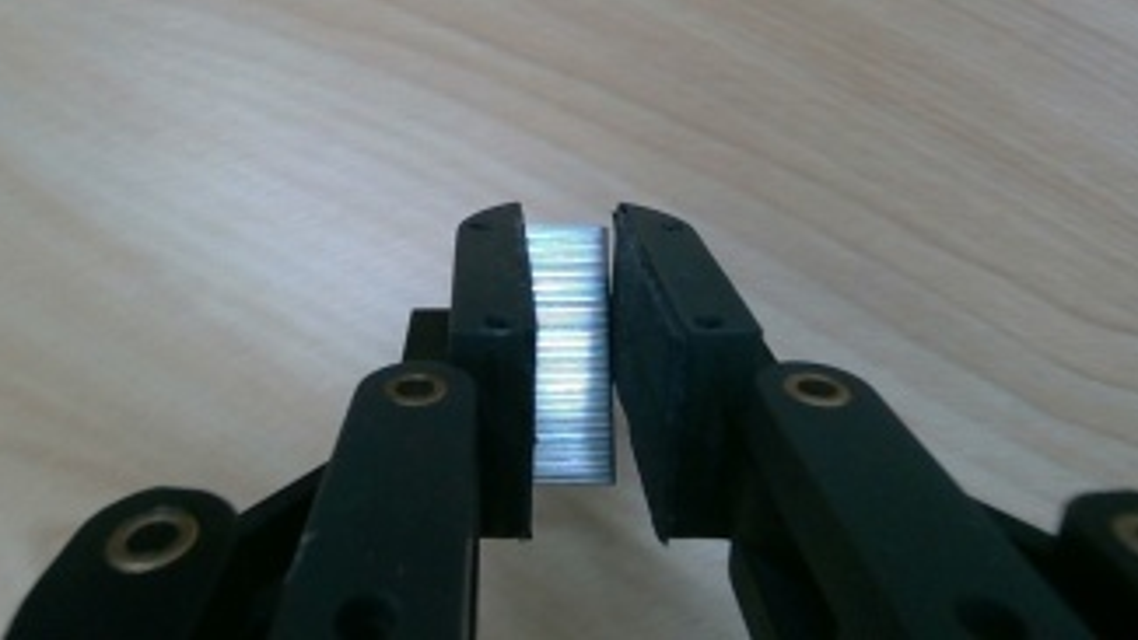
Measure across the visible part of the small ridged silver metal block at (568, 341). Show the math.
Physical span ~ 3.4 cm
Edges: (566, 224), (572, 483)
Apparent span = sqrt((572 - 566)**2 + (483 - 224)**2) = 259 px
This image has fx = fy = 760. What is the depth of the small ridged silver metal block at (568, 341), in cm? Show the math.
Depth = focal length * physical span / apparent span = 760 * 3.4 / 259 = 10.0 cm
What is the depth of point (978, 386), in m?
0.12
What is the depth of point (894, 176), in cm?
14.1
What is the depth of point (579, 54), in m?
0.16
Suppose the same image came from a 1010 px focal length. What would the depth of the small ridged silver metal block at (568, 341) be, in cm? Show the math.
Depth = focal length * physical span / apparent span = 1010 * 3.4 / 259 = 13.3 cm
